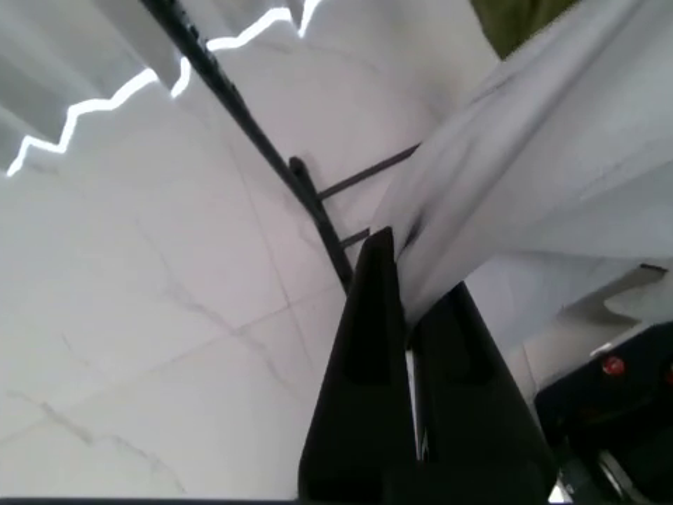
(1) please estimate depth for the point at [236, 38]
[feet]
Solution: 4.4 feet
(2) At what distance from the camera does the point at [250, 275] appear? [feet]
Solution: 3.7 feet
(3) Based on this photo, what's the distance between the point at [104, 145] and the point at [461, 23]? [feet]
Solution: 3.5 feet
